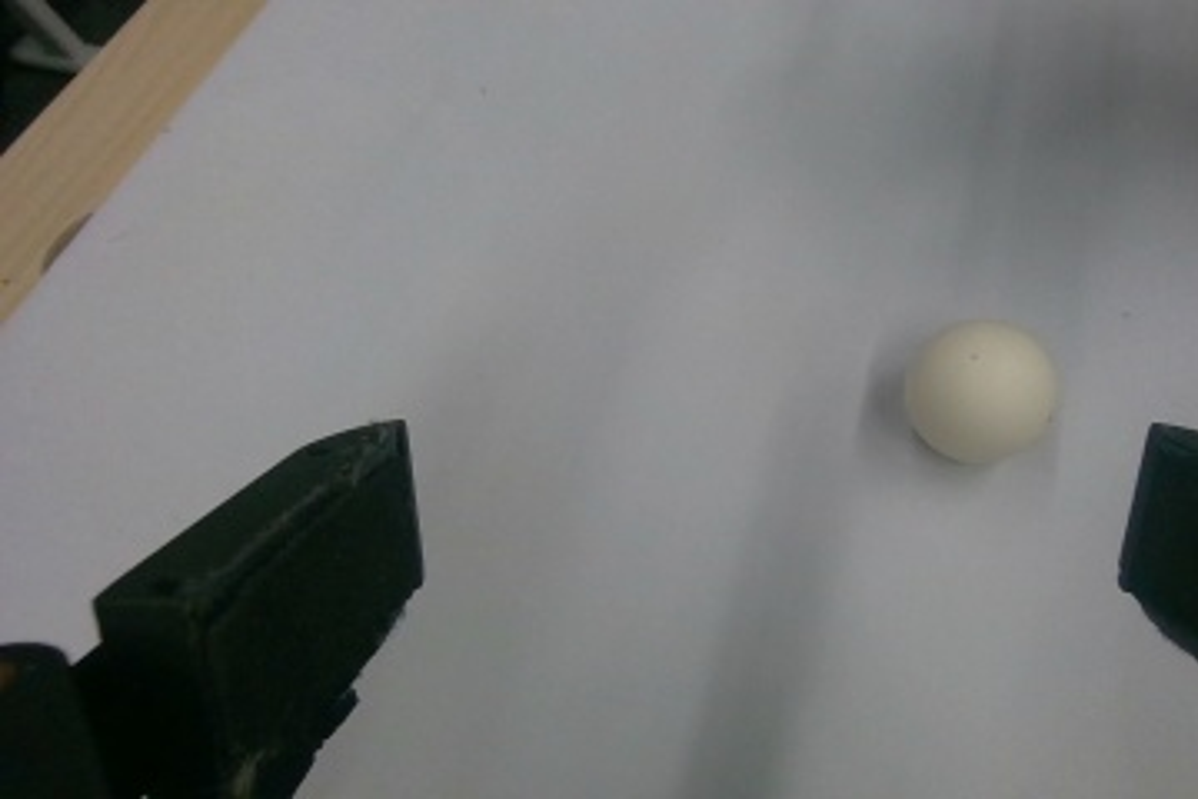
the ball est. width: 3.8 cm.
